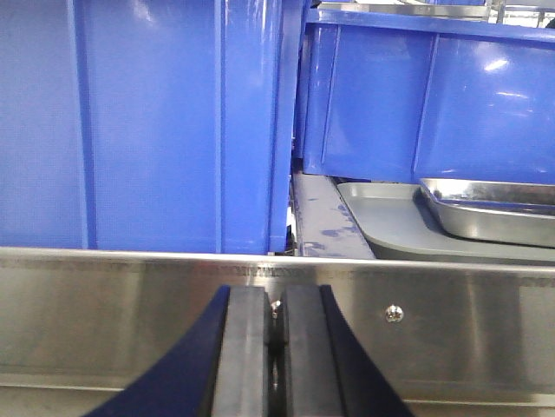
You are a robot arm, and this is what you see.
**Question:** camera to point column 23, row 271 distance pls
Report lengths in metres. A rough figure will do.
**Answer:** Close to 0.24 m.

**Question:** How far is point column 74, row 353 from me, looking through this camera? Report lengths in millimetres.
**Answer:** Somewhere near 229 mm.

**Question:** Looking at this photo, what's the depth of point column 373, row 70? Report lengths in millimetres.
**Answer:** The camera is 445 mm from point column 373, row 70.

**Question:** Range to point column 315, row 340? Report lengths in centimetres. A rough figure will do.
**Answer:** It's roughly 9 cm from the lens.

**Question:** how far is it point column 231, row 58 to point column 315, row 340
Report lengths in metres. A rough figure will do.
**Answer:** ~0.16 m

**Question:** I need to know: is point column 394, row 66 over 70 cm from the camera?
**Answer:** no

